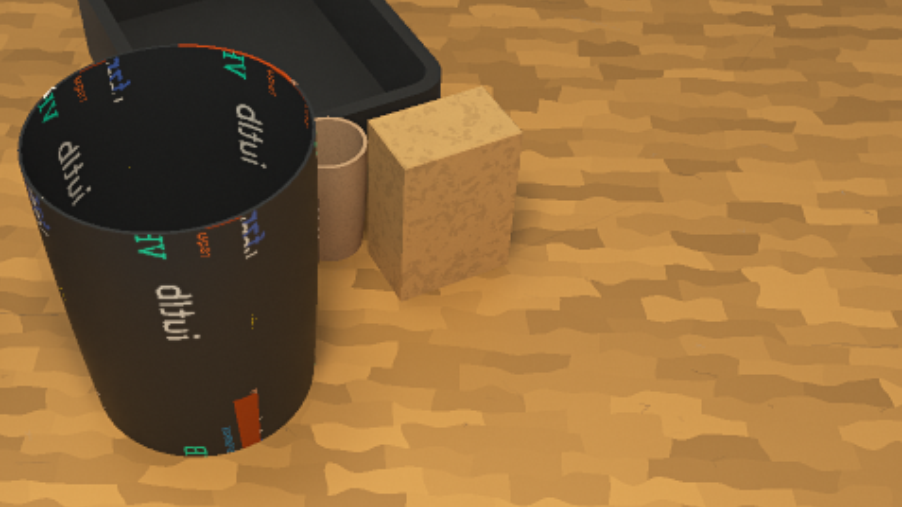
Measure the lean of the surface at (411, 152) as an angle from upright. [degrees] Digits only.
90

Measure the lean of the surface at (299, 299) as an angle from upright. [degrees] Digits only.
2

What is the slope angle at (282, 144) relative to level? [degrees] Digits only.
89

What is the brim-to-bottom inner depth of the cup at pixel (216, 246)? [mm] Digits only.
114

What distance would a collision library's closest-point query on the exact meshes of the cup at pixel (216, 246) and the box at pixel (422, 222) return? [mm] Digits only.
37

